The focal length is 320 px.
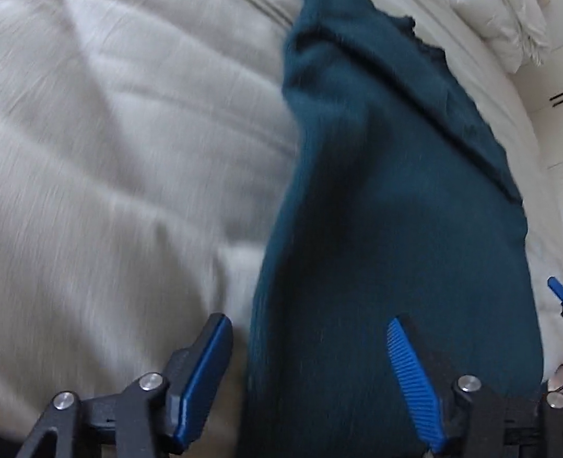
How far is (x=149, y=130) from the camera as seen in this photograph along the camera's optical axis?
0.428ft

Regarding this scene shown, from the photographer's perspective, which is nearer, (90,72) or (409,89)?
(90,72)

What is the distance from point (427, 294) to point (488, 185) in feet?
0.817

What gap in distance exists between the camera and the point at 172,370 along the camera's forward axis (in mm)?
79

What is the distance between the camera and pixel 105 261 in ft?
0.342

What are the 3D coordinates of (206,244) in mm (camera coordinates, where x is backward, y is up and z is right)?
(-132, -7, -32)

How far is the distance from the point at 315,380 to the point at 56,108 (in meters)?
0.171

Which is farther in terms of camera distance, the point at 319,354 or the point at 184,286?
the point at 319,354

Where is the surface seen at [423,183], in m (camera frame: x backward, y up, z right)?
(-0.244, 0.038, 0.116)

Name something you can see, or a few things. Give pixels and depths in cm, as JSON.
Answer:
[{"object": "dark teal knitted garment", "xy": [390, 209], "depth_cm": 20.7}, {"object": "cream bedcover", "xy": [73, 110], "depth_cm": 11.1}]

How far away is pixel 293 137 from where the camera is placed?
0.179 metres

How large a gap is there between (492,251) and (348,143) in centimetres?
22.7

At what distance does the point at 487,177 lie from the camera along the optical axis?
36.8 cm

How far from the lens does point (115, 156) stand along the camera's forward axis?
119 millimetres

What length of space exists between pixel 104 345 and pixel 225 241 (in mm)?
67

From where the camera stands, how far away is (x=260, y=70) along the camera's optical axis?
0.595ft

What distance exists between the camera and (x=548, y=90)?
5.181 feet
